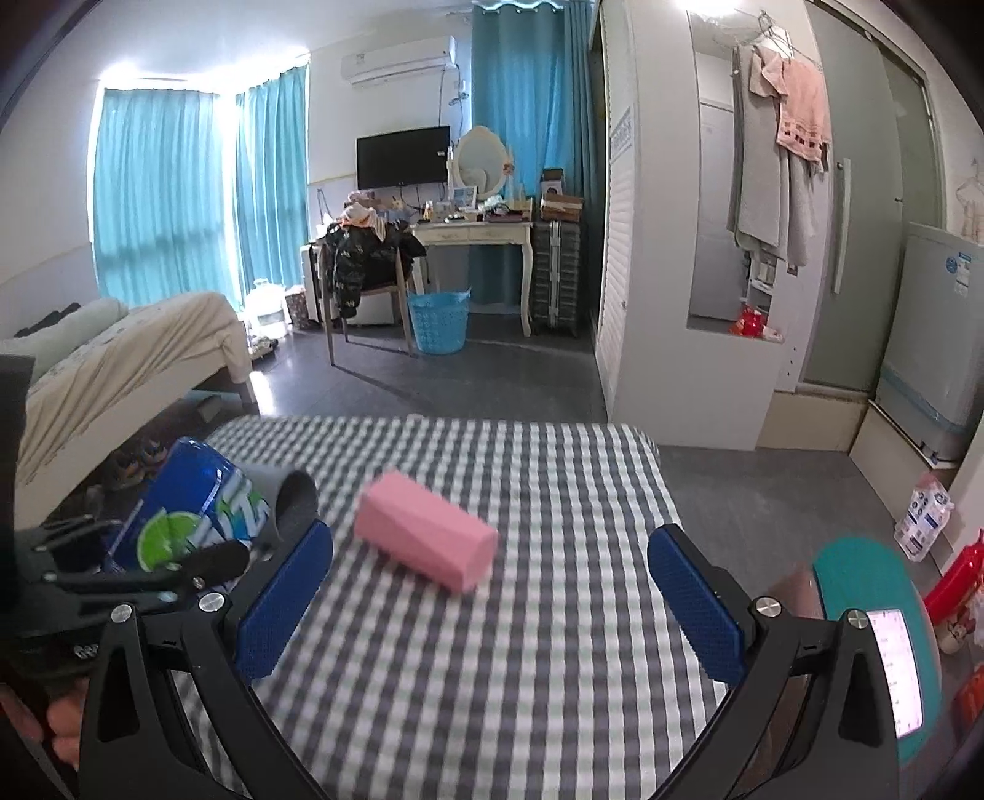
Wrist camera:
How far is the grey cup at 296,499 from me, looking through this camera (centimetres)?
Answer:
~30.7 centimetres
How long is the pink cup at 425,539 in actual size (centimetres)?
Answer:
~11.0 centimetres
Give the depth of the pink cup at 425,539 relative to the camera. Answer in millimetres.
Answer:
~246 millimetres
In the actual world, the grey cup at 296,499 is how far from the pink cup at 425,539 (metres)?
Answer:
~0.146 metres
